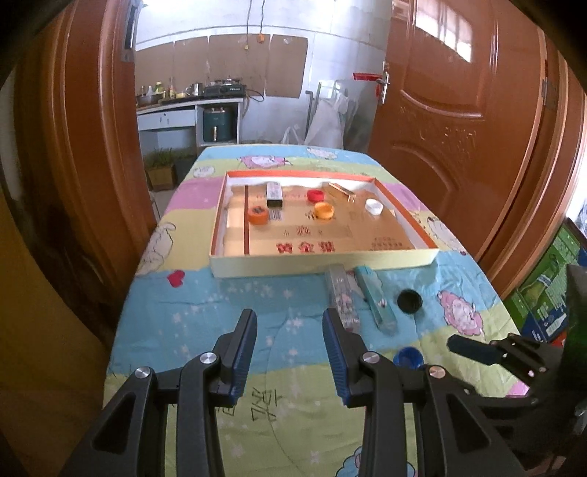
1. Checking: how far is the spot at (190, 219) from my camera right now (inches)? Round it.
~12in.
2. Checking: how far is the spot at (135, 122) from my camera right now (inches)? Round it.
~8in.
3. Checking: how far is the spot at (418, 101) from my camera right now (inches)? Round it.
~25in.
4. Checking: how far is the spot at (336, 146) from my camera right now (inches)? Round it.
~56in.
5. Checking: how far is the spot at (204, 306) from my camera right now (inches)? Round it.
~8in.
